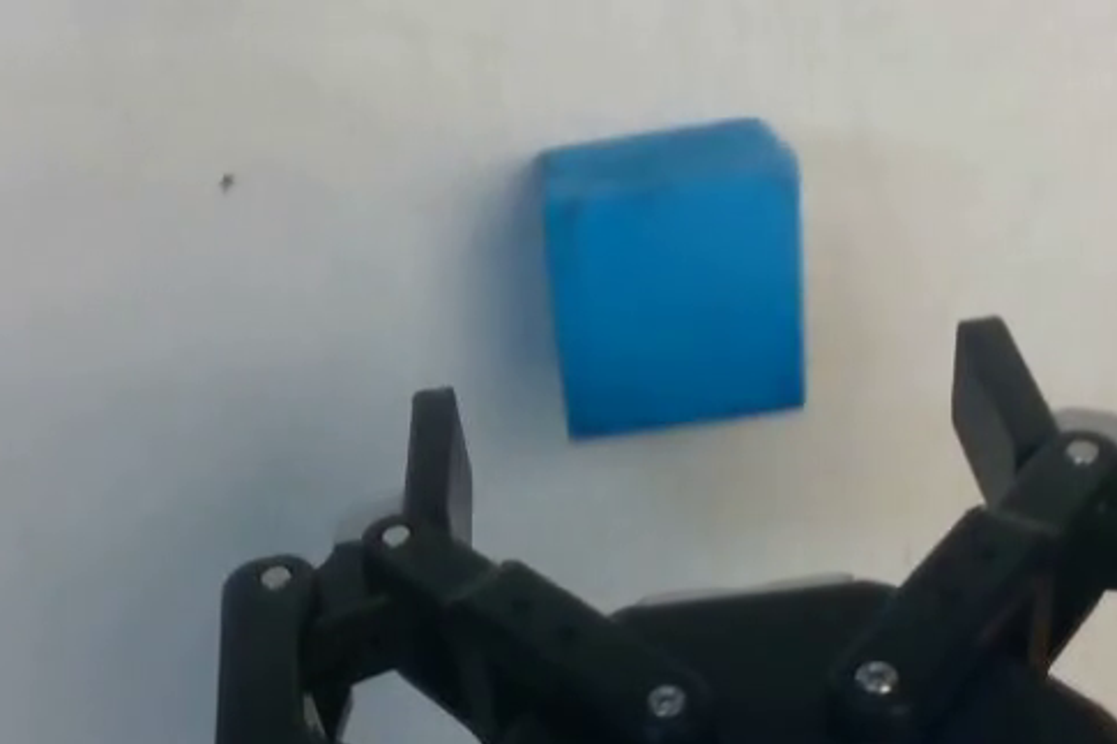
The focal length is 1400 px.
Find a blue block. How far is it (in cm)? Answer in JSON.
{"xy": [678, 275], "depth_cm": 27.5}
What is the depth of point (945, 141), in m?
0.31
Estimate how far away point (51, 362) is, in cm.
33.5
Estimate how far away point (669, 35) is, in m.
0.30
